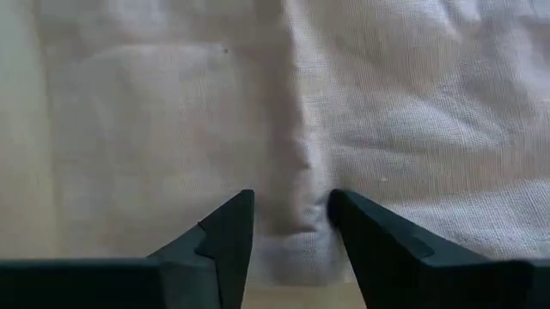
Q1. Are my fingertips within 2cm of the cloth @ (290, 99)?
A1. no

